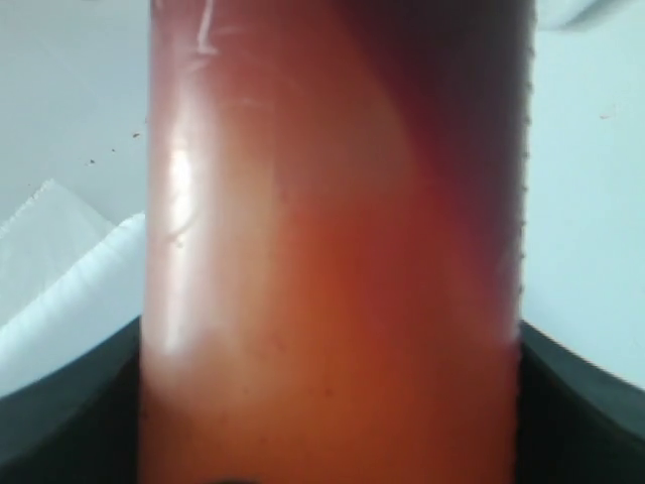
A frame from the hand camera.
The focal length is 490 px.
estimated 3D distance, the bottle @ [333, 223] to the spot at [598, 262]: 26.3 cm.
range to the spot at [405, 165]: 7.3 cm.
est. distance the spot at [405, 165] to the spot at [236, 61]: 2.9 cm.
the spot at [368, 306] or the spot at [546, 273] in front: The spot at [368, 306].
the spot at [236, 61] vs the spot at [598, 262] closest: The spot at [236, 61].
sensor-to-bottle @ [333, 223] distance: 7.2 cm.
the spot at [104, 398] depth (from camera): 7.7 cm.
